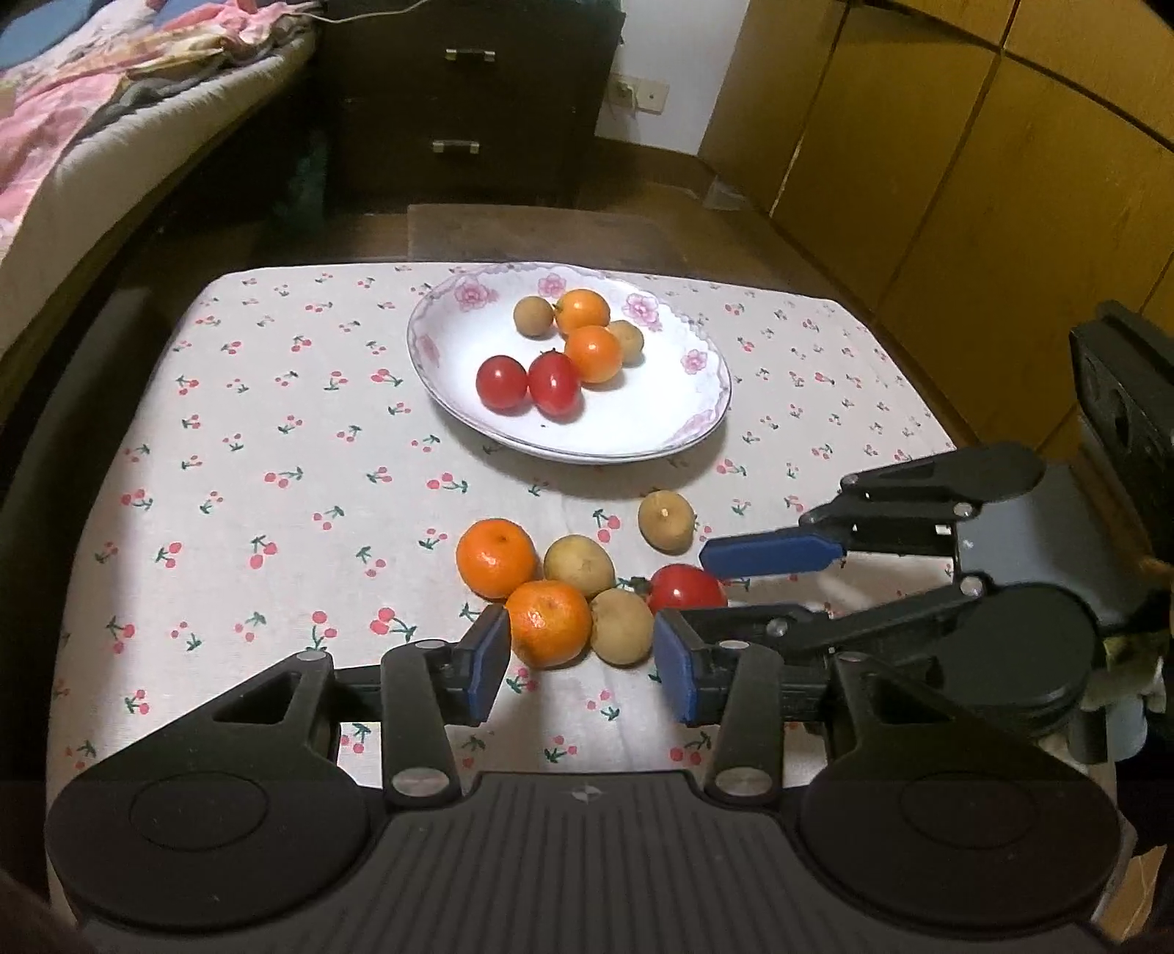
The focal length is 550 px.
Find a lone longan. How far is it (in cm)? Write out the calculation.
Position in the image: (667, 521)
Endpoints: (666, 490), (666, 554)
Span in pixels = 554 - 490 = 64 px
Actual span: about 2.9 cm
Distance from the camera = focal length * actual span / span in pixels = 550 * 2.9 / 64 = 24.9 cm
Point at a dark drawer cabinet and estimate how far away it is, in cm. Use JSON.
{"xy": [469, 94], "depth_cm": 78.6}
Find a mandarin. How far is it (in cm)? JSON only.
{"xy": [547, 622], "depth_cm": 19.4}
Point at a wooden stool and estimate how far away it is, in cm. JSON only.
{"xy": [536, 236], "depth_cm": 46.8}
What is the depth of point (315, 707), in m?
0.07
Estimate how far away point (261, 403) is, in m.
0.26
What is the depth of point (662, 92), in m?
1.17
